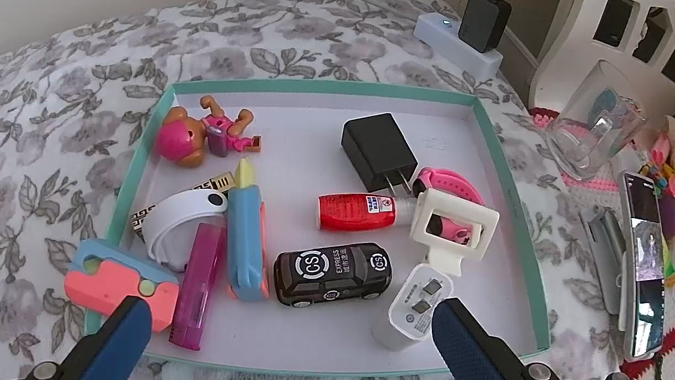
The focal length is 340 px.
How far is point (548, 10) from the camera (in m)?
0.391
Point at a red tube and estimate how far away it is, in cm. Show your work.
Position in the image: (352, 212)
Edge pixels: (367, 194), (367, 230)
Span in the image = 230 - 194 = 36 px
Actual span ≈ 2.4 cm
Depth = focal length · actual span / span in the image = 340 · 2.4 / 36 = 22.7 cm
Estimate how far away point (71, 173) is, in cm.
27.9
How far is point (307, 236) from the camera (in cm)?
23.5
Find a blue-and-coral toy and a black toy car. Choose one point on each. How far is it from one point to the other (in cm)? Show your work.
Blue-and-coral toy: at (246, 236), depth ≈ 19.2 cm
Black toy car: at (331, 273), depth ≈ 18.9 cm
Offset across the image ≈ 5.3 cm
Depth offset = 19.2 - 18.9 = 0.3 cm
Straight-line distance = √(offset across the image² + depth offset²) = √(5.3² + 0.3²) = 5.3 cm
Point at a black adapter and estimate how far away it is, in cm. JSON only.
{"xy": [482, 23], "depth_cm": 29.8}
